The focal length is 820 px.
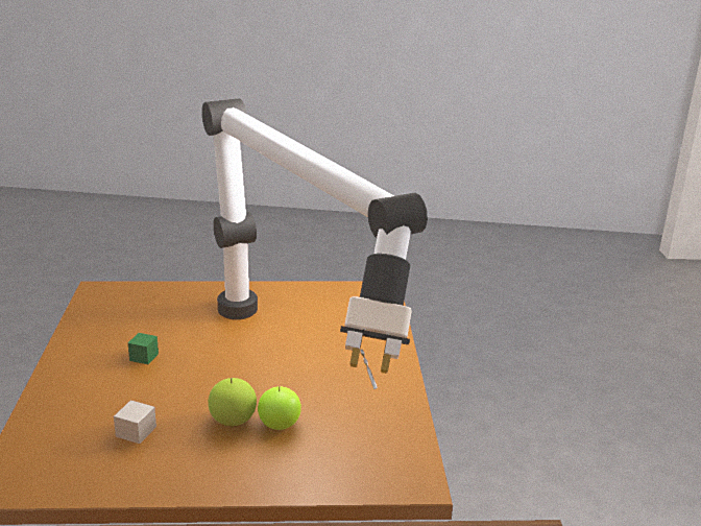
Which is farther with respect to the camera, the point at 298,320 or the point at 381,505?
the point at 298,320

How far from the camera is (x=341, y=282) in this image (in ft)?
5.948

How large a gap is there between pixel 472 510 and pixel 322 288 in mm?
846

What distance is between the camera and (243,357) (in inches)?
60.12

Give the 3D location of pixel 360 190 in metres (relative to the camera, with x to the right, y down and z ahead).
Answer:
(0.015, -0.112, 1.261)

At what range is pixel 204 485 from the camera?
1210mm

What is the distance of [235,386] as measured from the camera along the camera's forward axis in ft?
4.319

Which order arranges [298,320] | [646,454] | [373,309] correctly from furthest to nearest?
[646,454]
[298,320]
[373,309]

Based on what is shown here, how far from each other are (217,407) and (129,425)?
0.139m

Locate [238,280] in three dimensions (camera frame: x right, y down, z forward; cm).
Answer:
(-22.4, 3.4, 162.8)

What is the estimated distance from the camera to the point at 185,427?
1.334 metres

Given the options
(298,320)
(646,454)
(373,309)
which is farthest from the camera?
(646,454)

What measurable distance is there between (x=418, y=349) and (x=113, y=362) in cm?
160.9

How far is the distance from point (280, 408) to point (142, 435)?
0.223 meters

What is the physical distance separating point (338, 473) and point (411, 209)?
415 millimetres

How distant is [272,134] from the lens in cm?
141.9

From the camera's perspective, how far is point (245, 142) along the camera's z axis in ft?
4.797

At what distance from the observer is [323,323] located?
1.650 metres

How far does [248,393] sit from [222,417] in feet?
0.183

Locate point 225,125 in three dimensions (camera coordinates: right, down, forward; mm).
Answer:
(-228, -251, 1495)

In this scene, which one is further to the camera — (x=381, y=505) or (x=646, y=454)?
(x=646, y=454)

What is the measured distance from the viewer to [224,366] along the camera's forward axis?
149.7 centimetres
